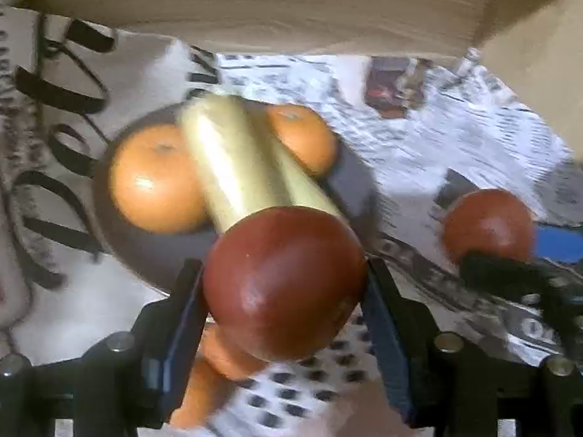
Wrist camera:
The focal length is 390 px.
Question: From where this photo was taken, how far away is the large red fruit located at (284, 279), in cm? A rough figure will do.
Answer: 9 cm

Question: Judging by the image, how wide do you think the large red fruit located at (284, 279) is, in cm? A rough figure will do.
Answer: 4 cm

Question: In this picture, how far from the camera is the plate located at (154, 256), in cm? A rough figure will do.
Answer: 21 cm

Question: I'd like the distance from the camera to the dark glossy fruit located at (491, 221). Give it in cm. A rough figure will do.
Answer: 15 cm

